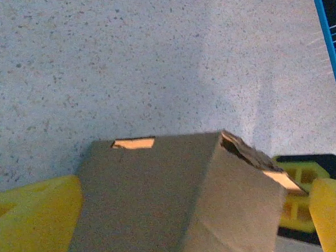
Q: How far above or below the gripper's pointing line is the box at x=177, y=195 in the wrist camera image? Measure in meters. Tell me briefly.
A: It's 0.007m down.
Q: How far left or right of the fingertips is the box at x=177, y=195? Measure in meters. Tell me briefly.
A: Probably 0.007m left.
Q: How far from the camera would you say the box at x=177, y=195 is? Measure in meters. Tell me briefly.
A: About 0.100m from the camera.
